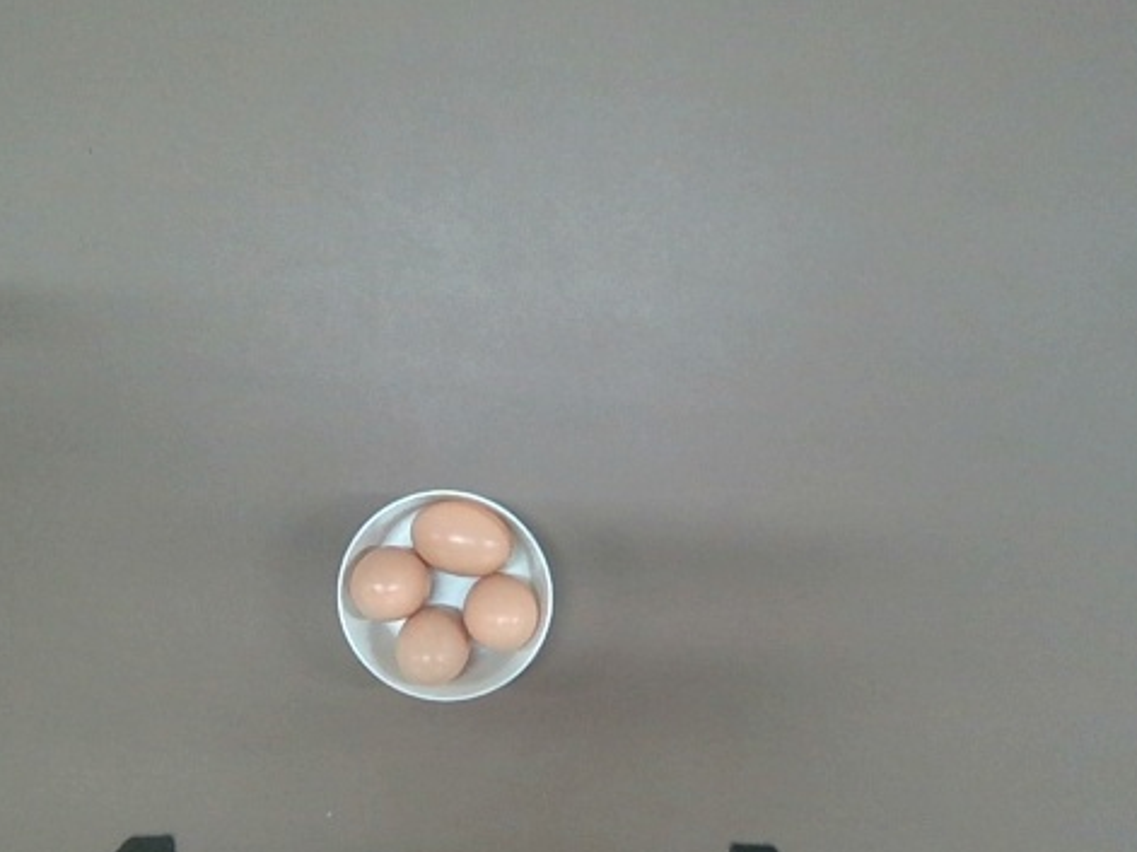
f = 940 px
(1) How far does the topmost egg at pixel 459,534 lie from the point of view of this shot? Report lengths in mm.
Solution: Approximately 513 mm.
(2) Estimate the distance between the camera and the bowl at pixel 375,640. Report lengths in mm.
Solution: Approximately 533 mm.
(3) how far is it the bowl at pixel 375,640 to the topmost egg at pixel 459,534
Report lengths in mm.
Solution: Approximately 81 mm.
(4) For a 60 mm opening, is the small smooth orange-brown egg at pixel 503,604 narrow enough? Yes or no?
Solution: Yes.
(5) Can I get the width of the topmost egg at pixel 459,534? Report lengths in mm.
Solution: Approximately 54 mm.
